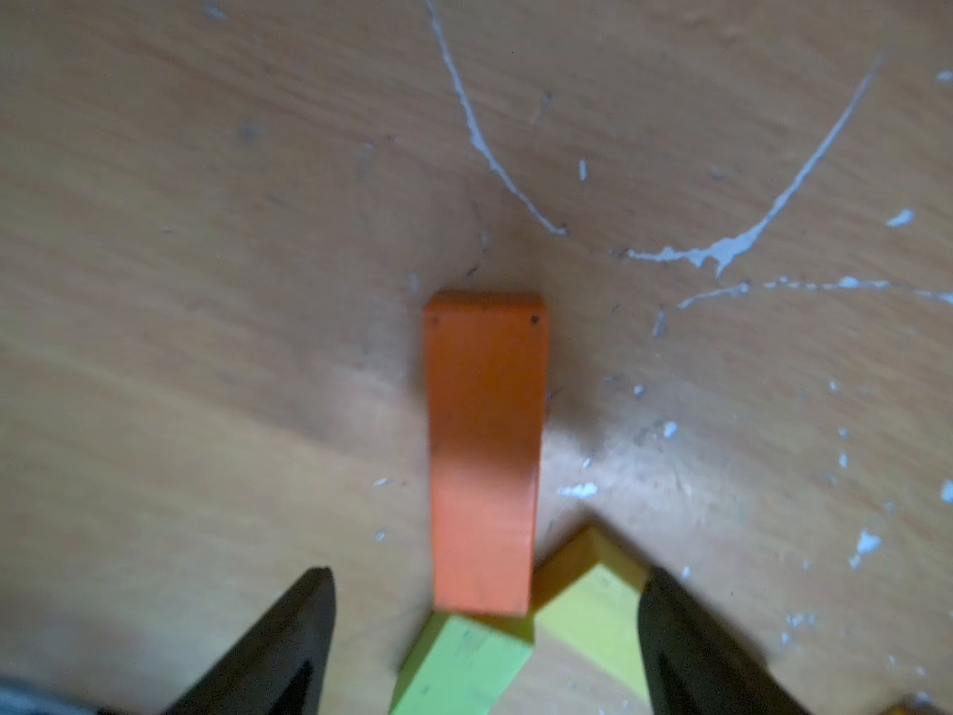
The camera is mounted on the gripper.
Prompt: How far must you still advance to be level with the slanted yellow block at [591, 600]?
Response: 0.015 metres.

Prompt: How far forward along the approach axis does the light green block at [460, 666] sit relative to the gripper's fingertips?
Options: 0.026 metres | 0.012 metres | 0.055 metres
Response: 0.012 metres

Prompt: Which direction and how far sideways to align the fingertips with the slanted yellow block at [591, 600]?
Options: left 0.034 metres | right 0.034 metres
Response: right 0.034 metres

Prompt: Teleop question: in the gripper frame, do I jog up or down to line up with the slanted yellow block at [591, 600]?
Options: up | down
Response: down

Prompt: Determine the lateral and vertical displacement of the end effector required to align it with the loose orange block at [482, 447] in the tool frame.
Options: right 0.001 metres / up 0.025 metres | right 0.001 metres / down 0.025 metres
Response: right 0.001 metres / up 0.025 metres

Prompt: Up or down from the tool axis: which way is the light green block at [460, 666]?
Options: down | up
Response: down

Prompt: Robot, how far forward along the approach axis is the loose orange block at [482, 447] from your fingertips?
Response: 0.018 metres.

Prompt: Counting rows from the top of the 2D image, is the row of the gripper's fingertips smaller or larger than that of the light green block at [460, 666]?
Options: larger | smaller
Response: smaller

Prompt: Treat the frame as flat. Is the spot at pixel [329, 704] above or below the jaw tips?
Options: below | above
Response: below

